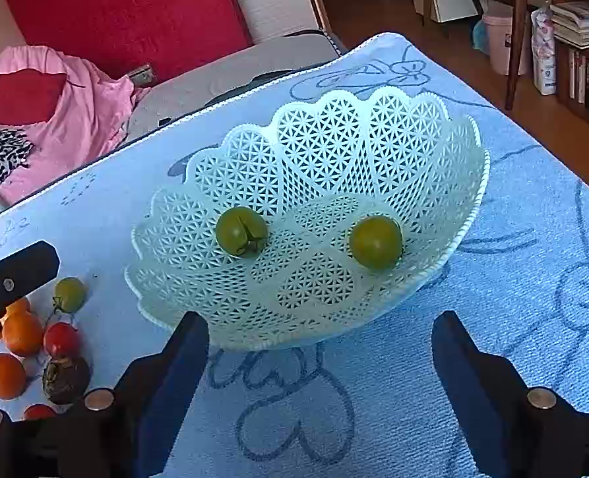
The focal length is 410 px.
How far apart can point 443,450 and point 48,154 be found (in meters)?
1.514

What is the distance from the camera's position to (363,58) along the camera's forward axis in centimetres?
48.3

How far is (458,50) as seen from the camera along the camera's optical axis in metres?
2.180

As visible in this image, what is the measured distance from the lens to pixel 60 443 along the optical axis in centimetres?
6.3

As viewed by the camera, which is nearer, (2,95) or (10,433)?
(10,433)

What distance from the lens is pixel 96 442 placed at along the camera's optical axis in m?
0.065

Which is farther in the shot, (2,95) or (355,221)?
(2,95)

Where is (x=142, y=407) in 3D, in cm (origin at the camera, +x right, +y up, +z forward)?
(-3.2, -3.6, 7.7)

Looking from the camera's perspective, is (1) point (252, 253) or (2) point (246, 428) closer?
(2) point (246, 428)

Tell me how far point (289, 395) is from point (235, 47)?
301.9 centimetres

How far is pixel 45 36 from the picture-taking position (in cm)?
253.5

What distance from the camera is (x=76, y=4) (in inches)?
94.97

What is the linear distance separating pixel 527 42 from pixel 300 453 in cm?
199.3

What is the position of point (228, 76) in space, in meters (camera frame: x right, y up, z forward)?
(-0.316, 0.754, 1.777)

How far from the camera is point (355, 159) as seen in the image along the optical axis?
290 mm

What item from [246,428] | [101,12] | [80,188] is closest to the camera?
[246,428]

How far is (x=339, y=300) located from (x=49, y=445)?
17.4cm

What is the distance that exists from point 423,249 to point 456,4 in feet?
9.051

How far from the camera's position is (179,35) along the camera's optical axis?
2.658 m

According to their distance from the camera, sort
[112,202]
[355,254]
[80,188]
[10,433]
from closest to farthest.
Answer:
[10,433] < [355,254] < [112,202] < [80,188]

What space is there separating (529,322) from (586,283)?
1.60 inches

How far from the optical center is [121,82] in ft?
6.503

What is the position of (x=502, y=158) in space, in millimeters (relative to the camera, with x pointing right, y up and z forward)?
(151, 58, 264)
